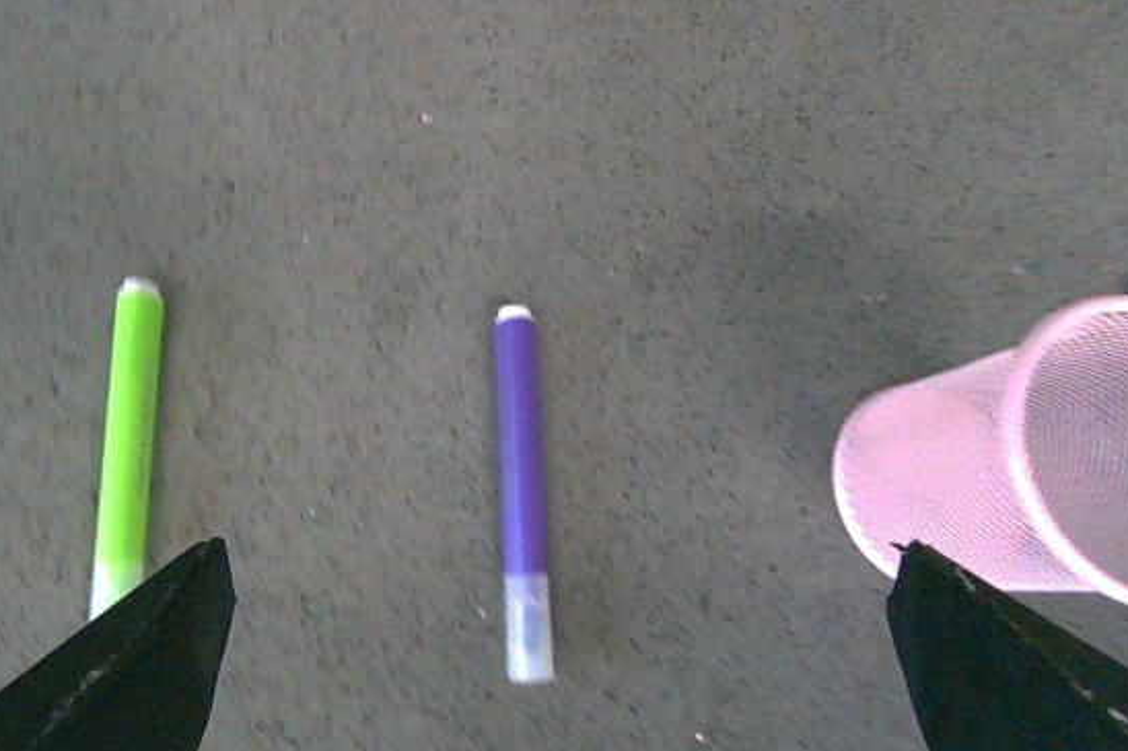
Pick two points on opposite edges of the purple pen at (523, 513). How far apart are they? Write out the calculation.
Actual size ~ 13.3 cm
Edges: (516, 305), (530, 683)
Size in pixels = sqrt((530 - 516)**2 + (683 - 305)**2) = 378 px
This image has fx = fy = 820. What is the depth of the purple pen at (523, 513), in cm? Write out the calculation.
Depth = focal length * actual size / size in pixels = 820 * 13.3 / 378 = 28.9 cm
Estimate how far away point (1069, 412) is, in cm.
26.7
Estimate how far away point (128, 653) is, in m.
0.076
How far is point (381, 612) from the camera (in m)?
0.278
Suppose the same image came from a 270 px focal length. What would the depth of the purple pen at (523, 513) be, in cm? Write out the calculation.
Depth = focal length * actual size / size in pixels = 270 * 13.3 / 378 = 9.5 cm
